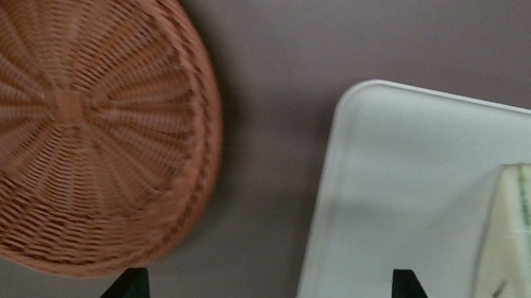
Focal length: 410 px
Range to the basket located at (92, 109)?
Looks like 36.3 cm.

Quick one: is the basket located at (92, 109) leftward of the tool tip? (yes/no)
Yes

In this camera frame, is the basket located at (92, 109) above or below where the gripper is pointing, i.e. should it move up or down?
Head up to aim at the basket located at (92, 109).

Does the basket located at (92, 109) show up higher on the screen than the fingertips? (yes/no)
Yes.

